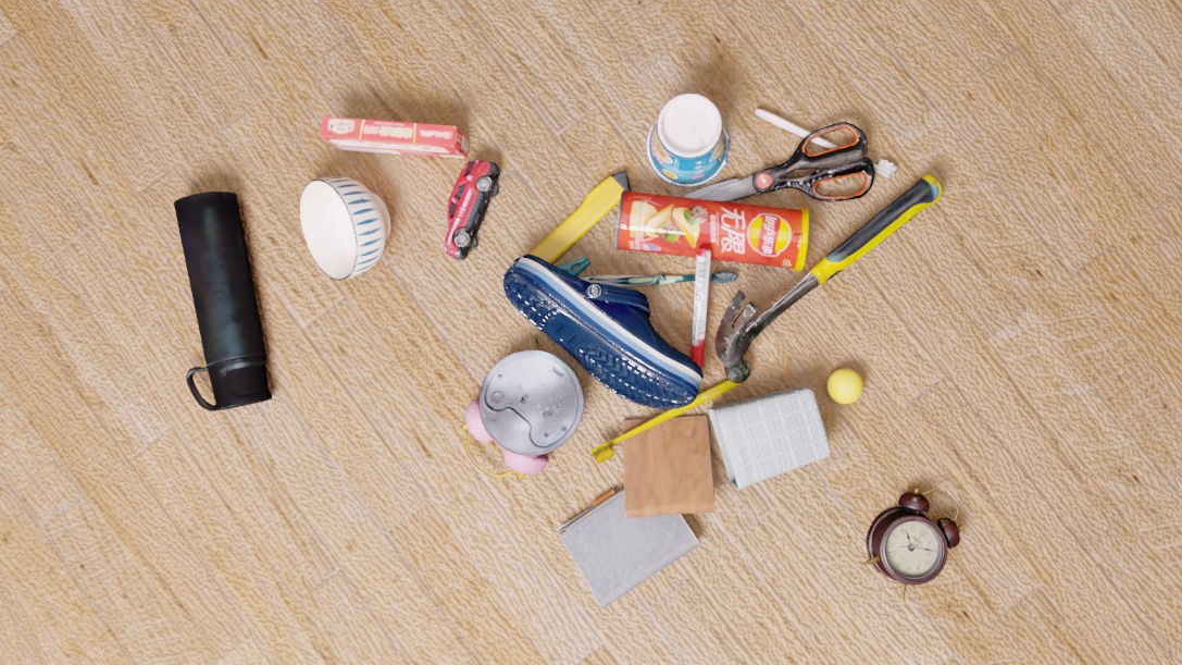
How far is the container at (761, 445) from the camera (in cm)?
111.0
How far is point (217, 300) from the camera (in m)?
1.103
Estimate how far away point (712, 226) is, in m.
1.099
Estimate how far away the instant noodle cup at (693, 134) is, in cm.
112.6
